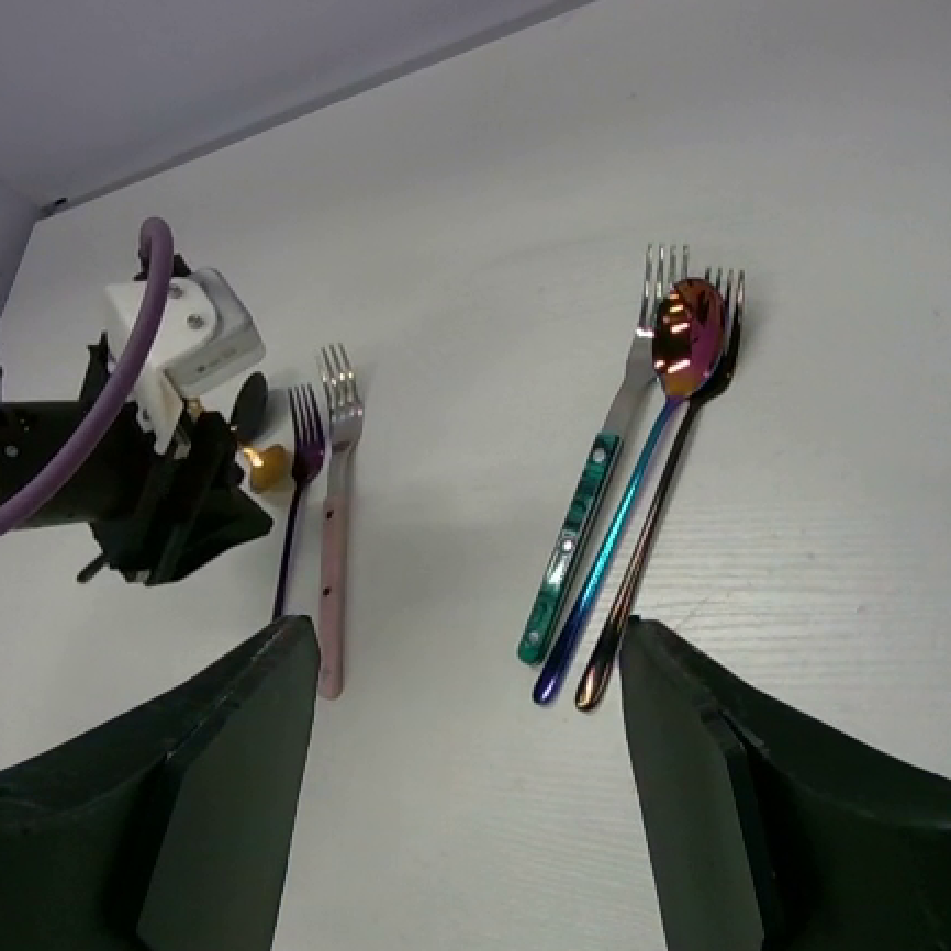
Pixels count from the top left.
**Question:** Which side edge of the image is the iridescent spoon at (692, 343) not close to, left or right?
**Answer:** left

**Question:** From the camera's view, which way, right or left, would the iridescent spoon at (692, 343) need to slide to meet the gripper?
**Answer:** left

